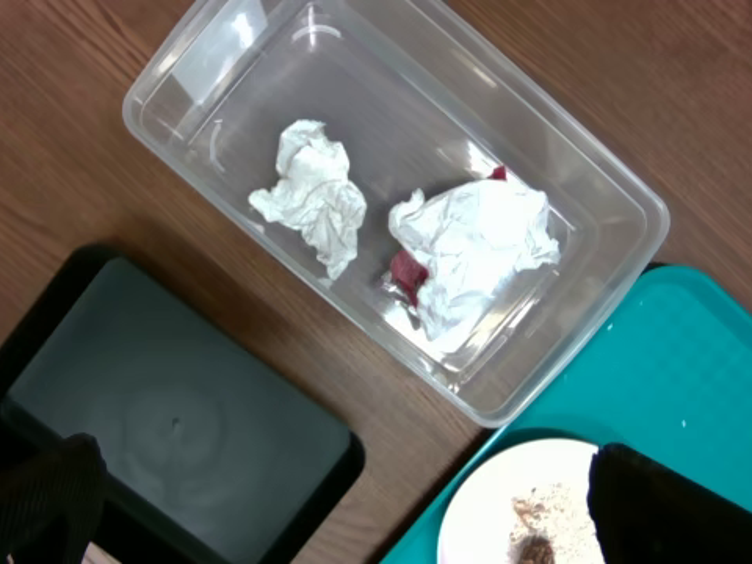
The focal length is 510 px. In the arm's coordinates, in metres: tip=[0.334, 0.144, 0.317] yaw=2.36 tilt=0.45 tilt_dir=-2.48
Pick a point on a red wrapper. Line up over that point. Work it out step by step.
Red wrapper: at (408, 279)
Going straight down, the gripper lands at: (326, 320)
Gap right in the image ≈ 0.060 m
Gap up in the image ≈ 0.033 m
Image right, in the arm's axes = (cos(yaw), sin(yaw)) = (cos(2.36), sin(2.36)) = (-0.710, 0.704)
Image up, in the arm's axes = (-sin(yaw), cos(yaw)) = (-0.704, -0.710)
Move = gap right · image right + gap up · image up = 0.060 · (-0.710, 0.704) + 0.033 · (-0.704, -0.710) = (-0.066, 0.019) m
New position = tip + move = (0.334, 0.144) + (-0.066, 0.019) = (0.268, 0.163) m
Length of the move = √((-0.066)² + 0.019²) = 0.069 m
Lined up before moving (within 0.02 m)? 0.069 ≥ 0.02, so no
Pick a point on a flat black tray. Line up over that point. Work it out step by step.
Flat black tray: at (160, 422)
Going straight down, the gripper lands at: (326, 320)
Gap right in the image ≈ -0.134 m
Gap up in the image ≈ -0.084 m
Image right, in the arm's axes = (cos(yaw), sin(yaw)) = (cos(2.36), sin(2.36)) = (-0.710, 0.704)
Image up, in the arm's axes = (-sin(yaw), cos(yaw)) = (-0.704, -0.710)
Move = gap right · image right + gap up · image up = -0.134 · (-0.710, 0.704) + (-0.084) · (-0.704, -0.710) = (0.154, -0.035) m
New position = tip + move = (0.334, 0.144) + (0.154, -0.035) = (0.488, 0.109) m
Length of the move = √(0.154² + (-0.035)²) = 0.158 m
Lined up before moving (within 0.02 m)? 0.158 ≥ 0.02, so no
